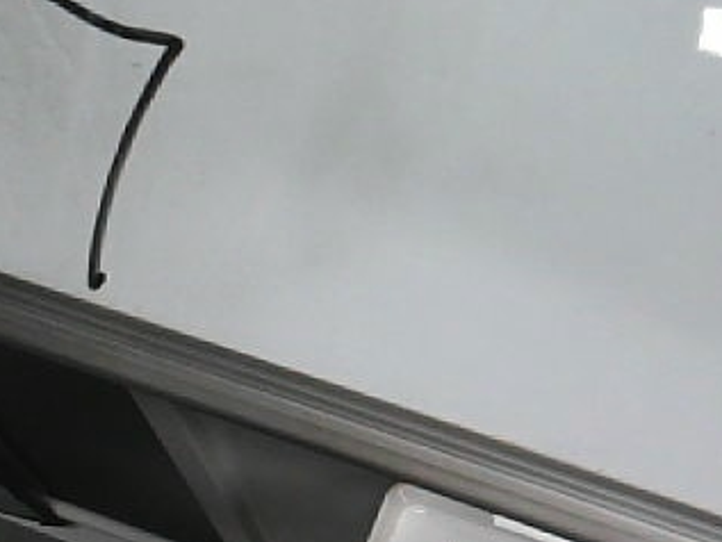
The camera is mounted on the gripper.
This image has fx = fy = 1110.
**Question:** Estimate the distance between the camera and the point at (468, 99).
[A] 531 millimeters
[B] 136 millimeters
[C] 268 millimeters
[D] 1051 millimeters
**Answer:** [C] 268 millimeters

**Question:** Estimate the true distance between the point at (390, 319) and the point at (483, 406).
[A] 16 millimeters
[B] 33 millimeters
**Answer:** [B] 33 millimeters

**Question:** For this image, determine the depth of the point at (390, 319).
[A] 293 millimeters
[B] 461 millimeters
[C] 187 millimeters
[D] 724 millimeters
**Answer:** [A] 293 millimeters

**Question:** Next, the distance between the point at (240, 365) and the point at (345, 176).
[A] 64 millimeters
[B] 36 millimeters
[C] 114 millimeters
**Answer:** [A] 64 millimeters

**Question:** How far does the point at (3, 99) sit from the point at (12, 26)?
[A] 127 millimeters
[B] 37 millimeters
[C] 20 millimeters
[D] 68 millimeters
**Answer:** [C] 20 millimeters

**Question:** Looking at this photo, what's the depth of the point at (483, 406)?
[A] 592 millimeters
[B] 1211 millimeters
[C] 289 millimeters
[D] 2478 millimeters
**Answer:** [C] 289 millimeters

